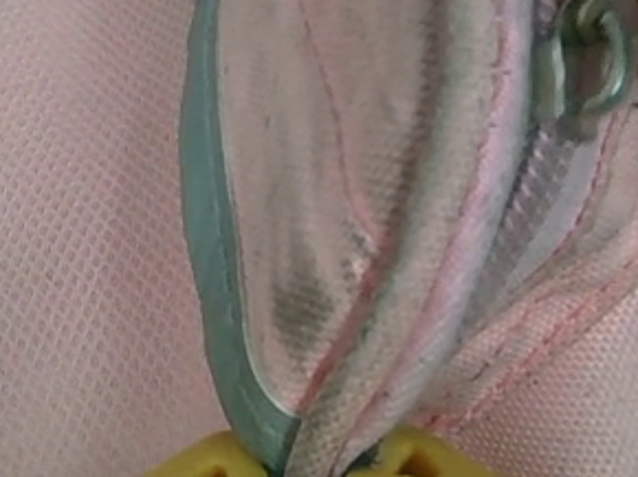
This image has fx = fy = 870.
[request] Find the depth of pixel <298, 464>. Give it in centimetres. Roughly is fine. Leave out the unit.
[reply] 8
[request] Find the depth of pixel <355, 390>. Give it in centimetres. Roughly is fine. Leave out the unit.
[reply] 8
[request] Find the depth of pixel <256, 260>. Give it in centimetres. Roughly is fine. Leave out the unit.
[reply] 9
[request] Find the depth of pixel <262, 104>. Give it in centimetres. Roughly is fine. Leave out the unit.
[reply] 10
[request] Find the depth of pixel <25, 311>. Give it in centimetres. Roughly is fine. Leave out the unit.
[reply] 12
[request] Find the depth of pixel <27, 174>. Give it in centimetres. Roughly is fine. Leave out the unit.
[reply] 13
[request] Distance from pixel <355, 390> to pixel <256, 260>? Give it in centimetres. Roughly is fine. Leave out the unit.
[reply] 2
[request] What's the distance from my viewpoint to pixel <273, 317>? Give it in centimetres. Roughly is fine. Leave out the unit.
[reply] 9
